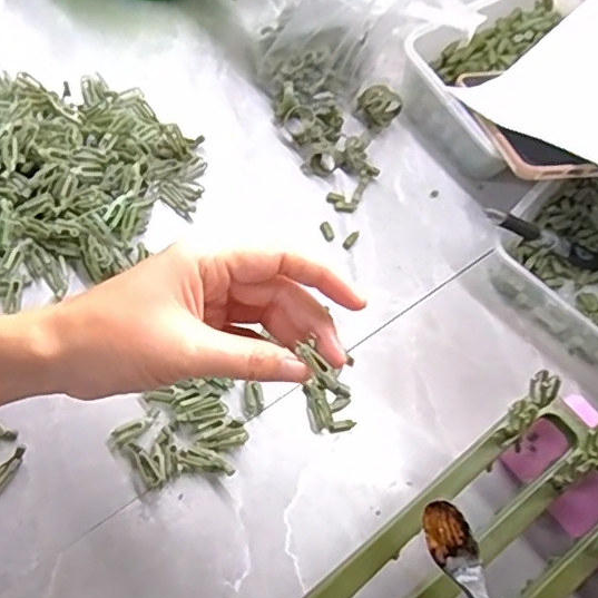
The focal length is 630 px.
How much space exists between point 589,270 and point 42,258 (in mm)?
437

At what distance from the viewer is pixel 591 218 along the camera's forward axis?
22.91 inches

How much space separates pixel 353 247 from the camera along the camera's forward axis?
536 millimetres

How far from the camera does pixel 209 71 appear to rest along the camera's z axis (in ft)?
1.972

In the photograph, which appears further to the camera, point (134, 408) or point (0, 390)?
point (134, 408)

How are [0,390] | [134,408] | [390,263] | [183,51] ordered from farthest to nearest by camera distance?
[183,51] → [390,263] → [134,408] → [0,390]

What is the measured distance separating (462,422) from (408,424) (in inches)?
1.56

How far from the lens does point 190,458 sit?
40.8cm

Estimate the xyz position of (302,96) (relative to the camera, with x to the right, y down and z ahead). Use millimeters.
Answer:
(-3, -175, 586)

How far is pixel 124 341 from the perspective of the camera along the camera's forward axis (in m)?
0.273

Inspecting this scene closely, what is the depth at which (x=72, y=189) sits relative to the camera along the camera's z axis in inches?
18.83

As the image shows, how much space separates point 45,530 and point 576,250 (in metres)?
0.449

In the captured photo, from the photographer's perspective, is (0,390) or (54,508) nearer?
(0,390)

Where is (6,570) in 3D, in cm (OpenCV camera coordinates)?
(-18.1, 16.8, 35.4)

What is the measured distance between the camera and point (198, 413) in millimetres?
424

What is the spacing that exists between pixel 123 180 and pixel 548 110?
340mm

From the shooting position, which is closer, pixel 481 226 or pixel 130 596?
pixel 130 596

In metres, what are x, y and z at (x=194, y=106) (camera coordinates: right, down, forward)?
(-0.097, -0.169, 0.572)

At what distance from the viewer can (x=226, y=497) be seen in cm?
40.9

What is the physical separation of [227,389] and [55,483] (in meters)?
0.136

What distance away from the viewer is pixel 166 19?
62.3 cm

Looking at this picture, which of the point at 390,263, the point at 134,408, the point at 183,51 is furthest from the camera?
the point at 183,51
